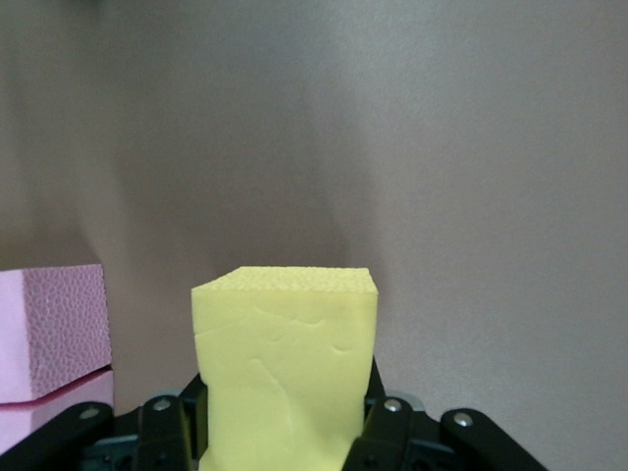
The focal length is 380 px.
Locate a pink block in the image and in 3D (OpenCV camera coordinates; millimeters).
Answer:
(52, 329), at (-131, 44, 186)

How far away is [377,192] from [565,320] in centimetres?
12.1

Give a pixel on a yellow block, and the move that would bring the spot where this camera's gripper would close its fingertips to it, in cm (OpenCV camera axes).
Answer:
(287, 368), offset (0.1, -2.1, -4.4)

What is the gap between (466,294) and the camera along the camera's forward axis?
0.678 ft

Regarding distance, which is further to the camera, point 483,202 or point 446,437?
point 483,202

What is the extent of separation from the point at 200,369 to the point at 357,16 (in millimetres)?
202

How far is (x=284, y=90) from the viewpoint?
0.219 metres

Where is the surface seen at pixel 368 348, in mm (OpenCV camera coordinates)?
(16, 34, 118)

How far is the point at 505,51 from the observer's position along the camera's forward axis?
0.679ft

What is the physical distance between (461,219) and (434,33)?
0.344ft

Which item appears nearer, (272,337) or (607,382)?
(272,337)

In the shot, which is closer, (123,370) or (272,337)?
(272,337)

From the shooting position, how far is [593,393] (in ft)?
0.654

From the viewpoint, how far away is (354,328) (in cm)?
11.8

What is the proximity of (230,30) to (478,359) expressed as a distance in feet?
0.769

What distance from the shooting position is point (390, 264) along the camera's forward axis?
211 millimetres

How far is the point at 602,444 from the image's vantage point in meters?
0.198

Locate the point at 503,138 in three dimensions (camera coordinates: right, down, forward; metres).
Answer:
(0.102, -0.055, 0.206)

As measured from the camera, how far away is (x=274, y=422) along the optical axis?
122 millimetres
